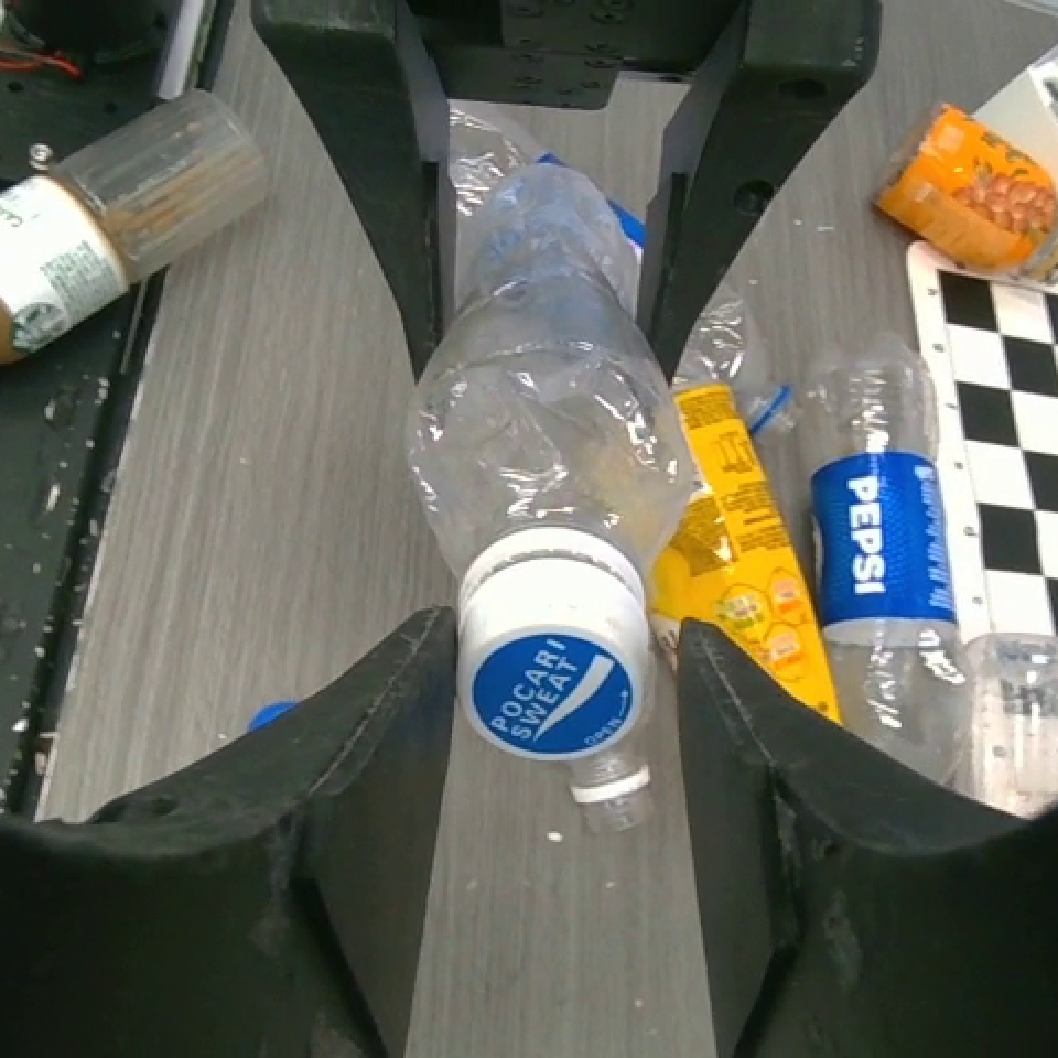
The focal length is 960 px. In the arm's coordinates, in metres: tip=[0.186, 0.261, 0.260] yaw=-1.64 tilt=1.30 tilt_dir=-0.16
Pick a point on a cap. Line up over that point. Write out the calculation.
Cap: at (552, 594)
Where the gripper would land: (560, 639)
Gap right in the picture ≈ -0.003 m
Gap up in the picture ≈ 0.005 m
Picture right, in the arm's axes = (cos(yaw), sin(yaw)) = (cos(-1.64), sin(-1.64)) = (-0.069, -0.998)
Picture up, in the arm's axes = (-sin(yaw), cos(yaw)) = (0.998, -0.069)
Move = gap right × picture right + gap up × picture up = -0.003 × (-0.069, -0.998) + 0.005 × (0.998, -0.069) = (0.005, 0.003) m
Target = tip + move = (0.186, 0.261) + (0.005, 0.003) = (0.191, 0.264) m
Length of the move = √(0.005² + 0.003²) = 0.006 m
Lined up before the move (within 0.02 m)? 0.006 < 0.02, so yes
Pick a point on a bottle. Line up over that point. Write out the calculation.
Bottle: at (34, 263)
Where the gripper would land: (560, 639)
Gap right in the picture ≈ -0.151 m
Gap up in the picture ≈ 0.190 m
Picture right, in the arm's axes = (cos(yaw), sin(yaw)) = (cos(-1.64), sin(-1.64)) = (-0.069, -0.998)
Picture up, in the arm's axes = (-sin(yaw), cos(yaw)) = (0.998, -0.069)
Move = gap right × picture right + gap up × picture up = -0.151 × (-0.069, -0.998) + 0.190 × (0.998, -0.069) = (0.200, 0.138) m
Target = tip + move = (0.186, 0.261) + (0.200, 0.138) = (0.386, 0.399) m
Length of the move = √(0.200² + 0.138²) = 0.243 m
Lined up before the move (within 0.02 m)? 0.243 ≥ 0.02, so no
